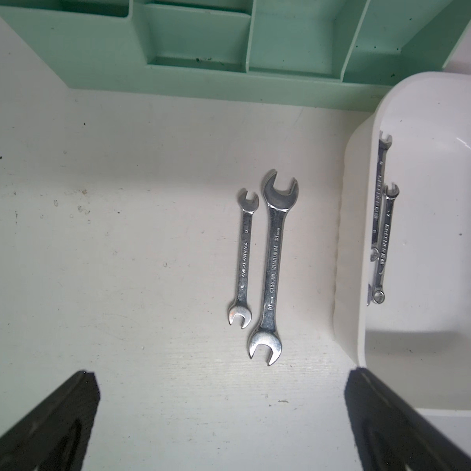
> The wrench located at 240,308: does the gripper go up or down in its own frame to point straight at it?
Down.
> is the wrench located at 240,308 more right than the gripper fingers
Yes.
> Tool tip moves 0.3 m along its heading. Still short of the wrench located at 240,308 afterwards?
No.
